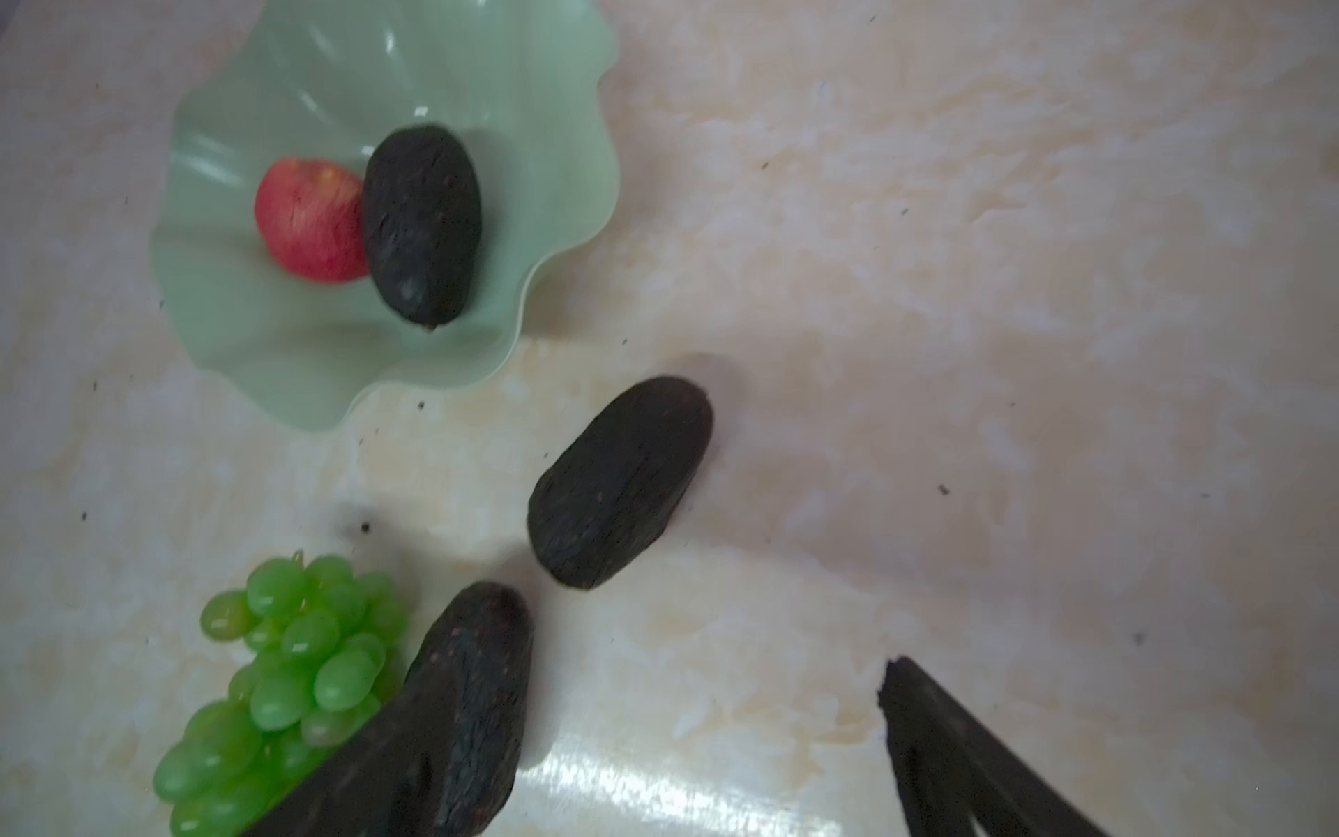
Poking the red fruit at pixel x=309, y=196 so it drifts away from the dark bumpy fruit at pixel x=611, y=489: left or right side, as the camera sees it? right
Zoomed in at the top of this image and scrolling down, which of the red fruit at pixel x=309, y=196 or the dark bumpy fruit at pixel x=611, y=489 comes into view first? the red fruit
